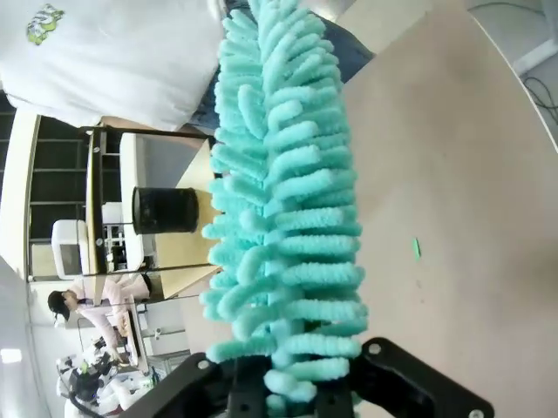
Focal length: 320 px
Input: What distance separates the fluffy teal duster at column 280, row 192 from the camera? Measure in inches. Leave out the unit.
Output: 4.2
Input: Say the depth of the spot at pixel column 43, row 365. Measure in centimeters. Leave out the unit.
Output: 389.3
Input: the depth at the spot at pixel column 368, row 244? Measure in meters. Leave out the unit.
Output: 0.434
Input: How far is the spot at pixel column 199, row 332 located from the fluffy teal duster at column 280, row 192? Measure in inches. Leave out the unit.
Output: 39.5
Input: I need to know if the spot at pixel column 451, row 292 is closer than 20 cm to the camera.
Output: no
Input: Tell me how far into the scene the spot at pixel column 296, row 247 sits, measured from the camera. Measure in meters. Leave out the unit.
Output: 0.101
